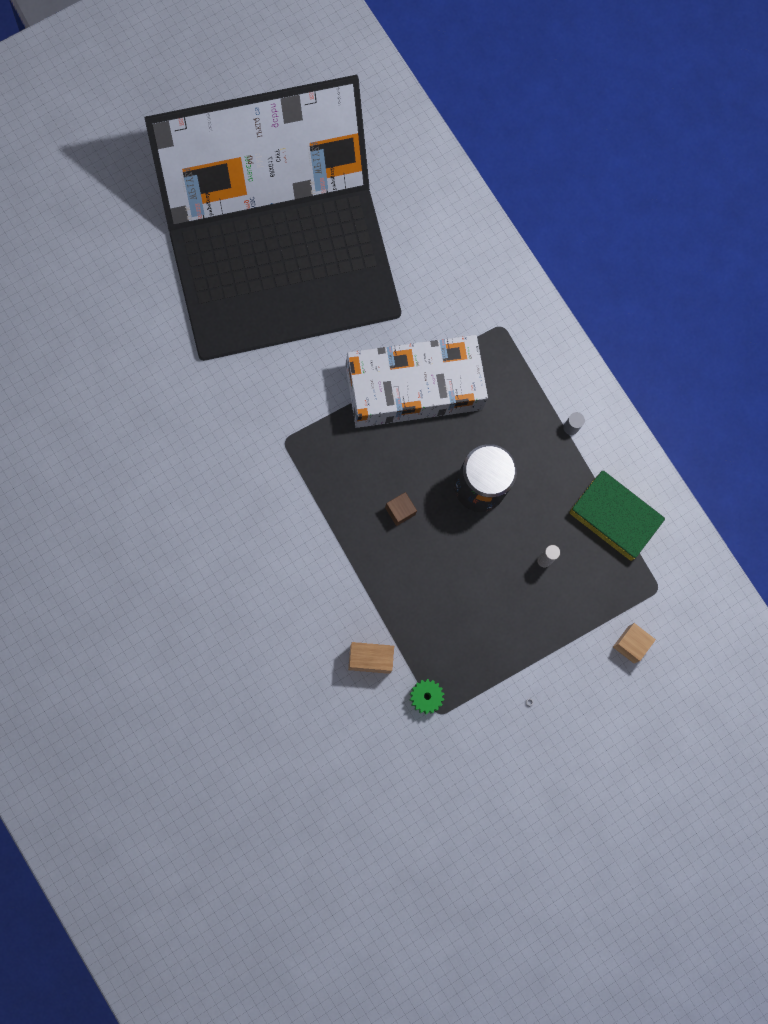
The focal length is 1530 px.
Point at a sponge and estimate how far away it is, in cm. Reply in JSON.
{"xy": [617, 515], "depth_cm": 215.6}
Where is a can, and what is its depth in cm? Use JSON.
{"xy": [485, 478], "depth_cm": 207.1}
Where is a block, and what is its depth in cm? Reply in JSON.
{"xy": [634, 643], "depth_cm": 211.5}
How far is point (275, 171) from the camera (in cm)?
218.7
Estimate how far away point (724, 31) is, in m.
3.250
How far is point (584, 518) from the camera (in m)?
2.153
